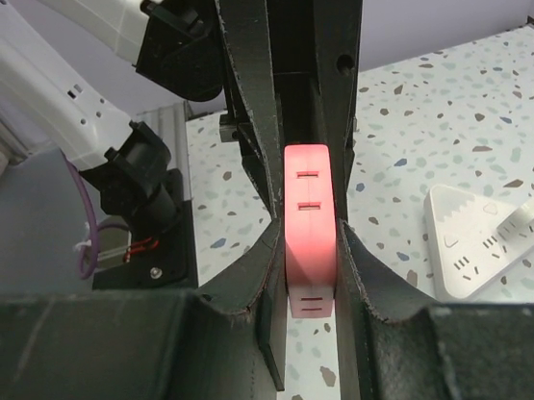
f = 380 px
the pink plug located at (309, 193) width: 0.6 inches
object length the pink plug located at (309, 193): 2.4 inches
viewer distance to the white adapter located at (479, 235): 15.7 inches
